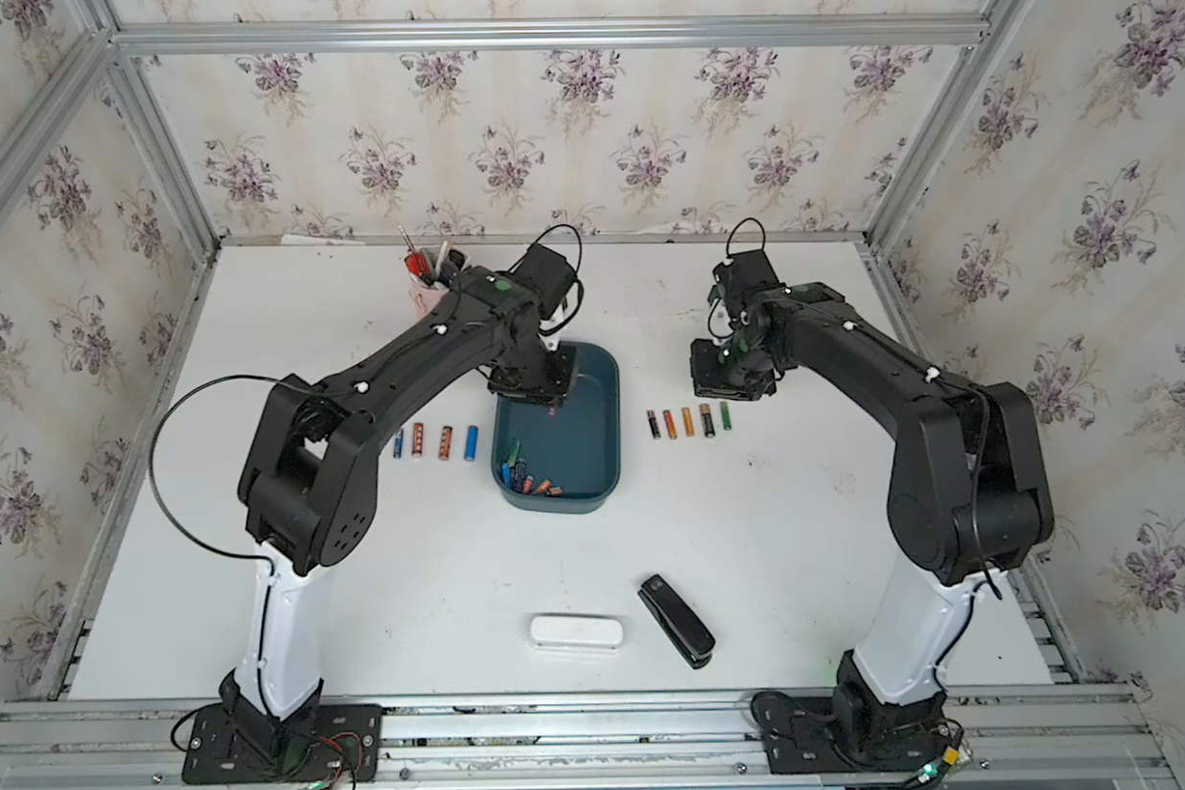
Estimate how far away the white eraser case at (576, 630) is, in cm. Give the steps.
Edges: (529, 630), (624, 630)
Actual size ~ 10.7 cm
Size in the image = 624 - 529 = 95 px
Focal length ~ 710 px
Depth = focal length * actual size / size in the image = 710 * 10.7 / 95 = 80.0 cm
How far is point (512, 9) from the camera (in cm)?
97.1
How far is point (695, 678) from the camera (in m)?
0.79
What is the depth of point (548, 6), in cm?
96.9
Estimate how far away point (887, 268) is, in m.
1.25
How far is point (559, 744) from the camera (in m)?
0.76
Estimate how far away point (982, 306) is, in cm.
104.3
